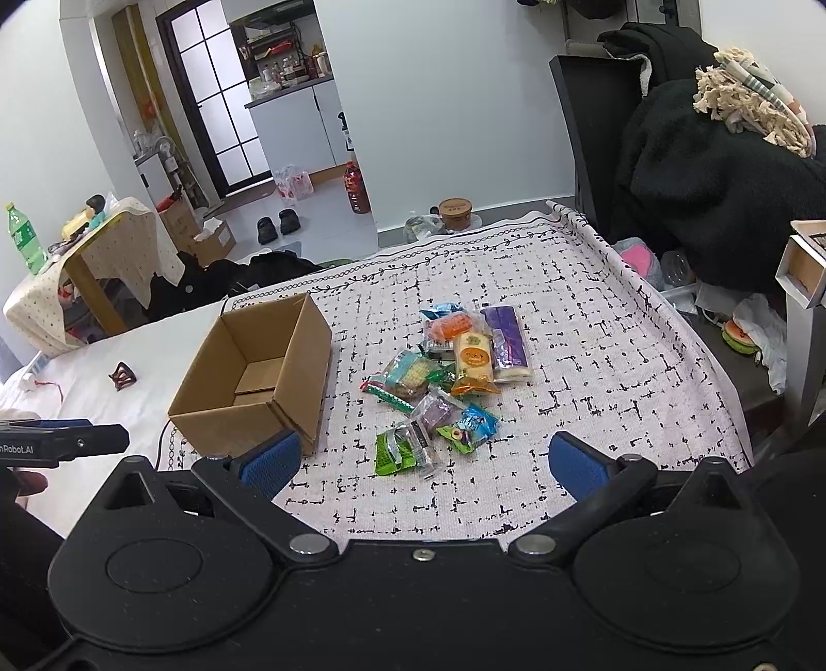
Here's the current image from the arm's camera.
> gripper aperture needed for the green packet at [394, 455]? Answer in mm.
Looks like 37 millimetres.
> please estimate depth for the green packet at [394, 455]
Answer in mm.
Looks like 378 millimetres.
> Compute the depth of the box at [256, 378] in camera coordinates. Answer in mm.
Somewhere near 544 millimetres.
